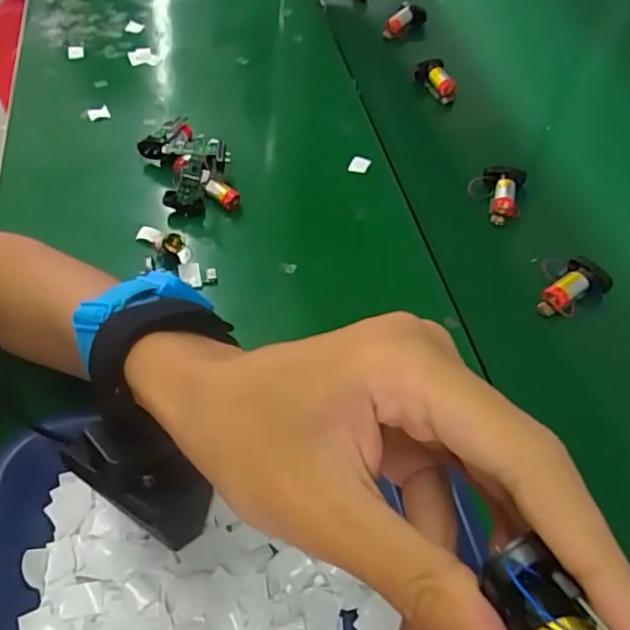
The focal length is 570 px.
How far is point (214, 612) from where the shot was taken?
0.293 meters

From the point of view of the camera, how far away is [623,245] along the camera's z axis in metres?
0.985

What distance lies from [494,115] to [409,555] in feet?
2.837

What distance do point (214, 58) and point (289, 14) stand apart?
0.407ft

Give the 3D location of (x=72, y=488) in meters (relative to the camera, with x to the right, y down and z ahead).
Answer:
(-0.140, 0.100, 0.325)

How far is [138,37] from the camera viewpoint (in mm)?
615

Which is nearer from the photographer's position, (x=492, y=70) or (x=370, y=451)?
(x=370, y=451)

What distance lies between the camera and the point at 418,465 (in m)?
0.179

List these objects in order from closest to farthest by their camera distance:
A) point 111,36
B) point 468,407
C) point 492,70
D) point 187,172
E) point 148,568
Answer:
point 468,407 < point 148,568 < point 187,172 < point 111,36 < point 492,70

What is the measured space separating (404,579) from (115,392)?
13.2 centimetres

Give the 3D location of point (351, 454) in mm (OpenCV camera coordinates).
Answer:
(9, 37, 155)

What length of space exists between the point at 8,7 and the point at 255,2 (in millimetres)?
837

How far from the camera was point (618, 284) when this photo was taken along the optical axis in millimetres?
1039

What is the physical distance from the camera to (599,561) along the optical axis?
12.1 centimetres

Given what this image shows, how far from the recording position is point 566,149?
900 mm

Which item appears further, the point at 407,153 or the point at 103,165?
the point at 407,153

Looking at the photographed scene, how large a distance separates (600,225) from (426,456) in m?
0.932

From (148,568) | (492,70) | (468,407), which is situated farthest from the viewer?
(492,70)

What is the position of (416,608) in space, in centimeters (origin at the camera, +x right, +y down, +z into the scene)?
(2.3, 6.7, 13.5)

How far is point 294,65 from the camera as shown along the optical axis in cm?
60.6

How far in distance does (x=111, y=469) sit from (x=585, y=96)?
2.809 feet

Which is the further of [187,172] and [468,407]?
[187,172]

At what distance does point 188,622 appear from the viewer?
289 mm
